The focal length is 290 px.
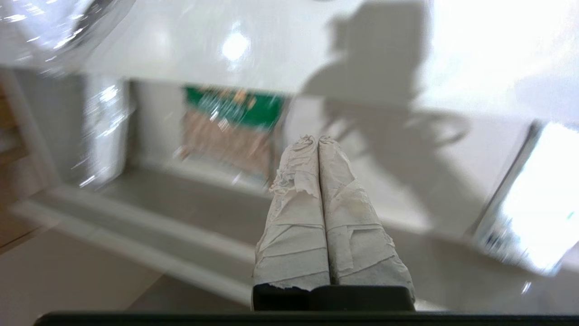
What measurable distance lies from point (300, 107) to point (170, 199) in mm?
313

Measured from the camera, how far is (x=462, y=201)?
0.423m

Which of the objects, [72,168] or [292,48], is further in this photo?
[72,168]

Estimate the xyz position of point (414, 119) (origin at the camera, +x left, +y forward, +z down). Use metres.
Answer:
(-0.171, 0.407, -0.063)

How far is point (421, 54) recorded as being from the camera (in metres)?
0.195

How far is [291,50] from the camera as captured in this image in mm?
231

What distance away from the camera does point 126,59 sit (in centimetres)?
31.0

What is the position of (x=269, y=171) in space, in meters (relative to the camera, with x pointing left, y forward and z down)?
(0.038, 0.510, 0.011)

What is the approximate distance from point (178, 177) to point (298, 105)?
0.343 metres

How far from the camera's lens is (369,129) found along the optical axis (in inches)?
17.33

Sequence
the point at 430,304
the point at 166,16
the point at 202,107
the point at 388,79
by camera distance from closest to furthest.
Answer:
the point at 388,79 < the point at 166,16 < the point at 430,304 < the point at 202,107

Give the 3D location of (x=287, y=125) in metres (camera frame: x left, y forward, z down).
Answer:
(0.008, 0.500, -0.067)

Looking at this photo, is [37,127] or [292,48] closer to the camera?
[292,48]

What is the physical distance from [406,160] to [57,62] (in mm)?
488

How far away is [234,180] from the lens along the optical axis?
60.3cm

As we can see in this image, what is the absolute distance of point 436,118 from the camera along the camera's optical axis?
0.394 metres

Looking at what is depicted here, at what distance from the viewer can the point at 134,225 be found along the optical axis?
19.75 inches

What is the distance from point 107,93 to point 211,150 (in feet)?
0.811

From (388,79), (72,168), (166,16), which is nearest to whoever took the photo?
(388,79)

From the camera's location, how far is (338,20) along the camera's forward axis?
0.208 m

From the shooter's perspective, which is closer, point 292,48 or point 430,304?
point 292,48

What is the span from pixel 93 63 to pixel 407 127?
40.6 cm

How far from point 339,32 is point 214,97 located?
1.035ft
